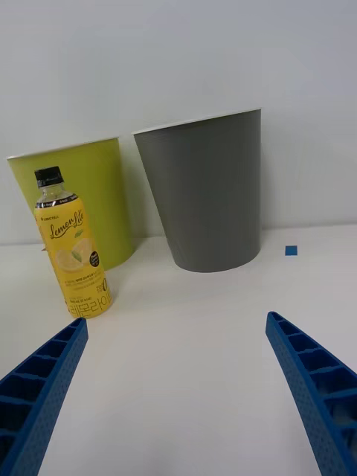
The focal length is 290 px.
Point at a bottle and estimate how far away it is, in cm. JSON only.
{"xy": [62, 222], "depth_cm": 35.5}
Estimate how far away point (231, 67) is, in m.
0.496
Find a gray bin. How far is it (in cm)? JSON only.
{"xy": [206, 190], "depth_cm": 41.5}
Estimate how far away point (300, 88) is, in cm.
48.5
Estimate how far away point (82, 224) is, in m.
0.374
